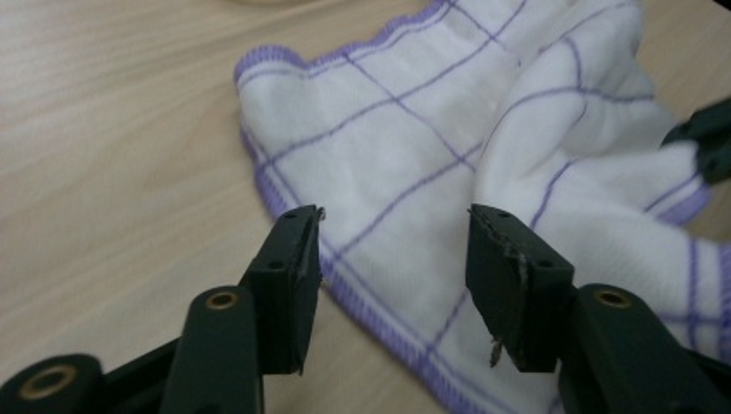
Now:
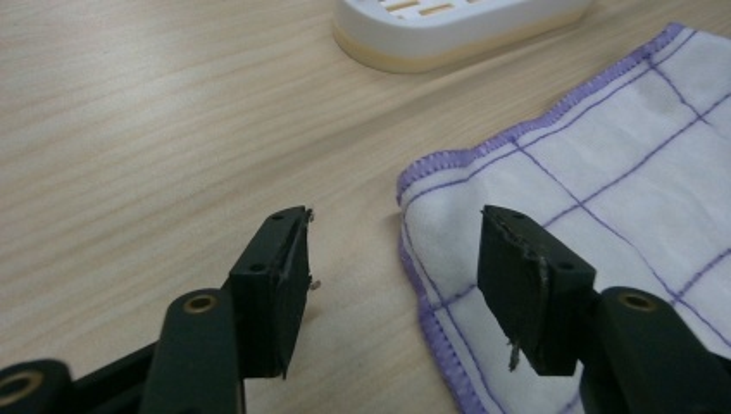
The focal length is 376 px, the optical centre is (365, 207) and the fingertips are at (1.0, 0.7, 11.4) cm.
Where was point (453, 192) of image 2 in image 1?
[287, 80]
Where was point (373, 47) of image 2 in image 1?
out of view
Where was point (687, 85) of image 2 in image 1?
[480, 15]
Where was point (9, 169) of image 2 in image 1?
out of view
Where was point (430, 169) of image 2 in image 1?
[268, 59]
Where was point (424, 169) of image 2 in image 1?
[263, 59]
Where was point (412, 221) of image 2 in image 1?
[244, 96]
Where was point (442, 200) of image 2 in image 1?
[275, 83]
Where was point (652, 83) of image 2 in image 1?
[457, 15]
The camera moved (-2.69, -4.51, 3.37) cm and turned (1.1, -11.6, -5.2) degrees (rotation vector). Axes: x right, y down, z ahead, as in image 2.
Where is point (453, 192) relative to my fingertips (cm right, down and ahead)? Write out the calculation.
Same point in image 1: (287, 80)
Lens distortion: small
Without the rotation = (287, 80) rotated by (-1.1, 11.6, 5.2) degrees = (376, 87)
Disparity in y = 87 - 192 = -105 px
Pixels from centre = 87 - 207 = -120 px
Depth = (focal length × move down - pixels from centre × move ahead) / disparity = (376 × (-4.51) - (-120) × 3.37) / (-105) = (-1695.76 - (-404.4)) / (-105) = -1291.36 / (-105) = 12.3 cm
Right of the camera = (x - centre x) × depth / focal length = (453 - 365) × 12.3 / 376 = 2.9 cm
Down from the camera = (y - centre y) × depth / focal length = (192 - 207) × 12.3 / 376 = -0.5 cm
Offset = (right, down, depth) - fingertips = (2.9, -0.5, 12.3) - (1.0, 0.7, 11.4) = (1.9, -1.2, 0.9) cm
Would the fingertips close on that exact spot? maybe
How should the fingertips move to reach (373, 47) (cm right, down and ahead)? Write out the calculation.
Same point in image 1: out of view, so can't triangulate
Depth ≈ 17.1 cm
Right of the camera = (x - centre x) × depth / focal length = (373 - 365) × 17.1 / 376 = 0.4 cm
Down from the camera = (y - centre y) × depth / focal length = (47 - 207) × 17.1 / 376 = -7.3 cm
Offset = (right, down, depth) - fingertips = (0.4, -7.3, 17.1) - (1.0, 0.7, 11.4) = (-0.6, -8.0, 5.7) cm
Would the fingertips close on that exact spot? no
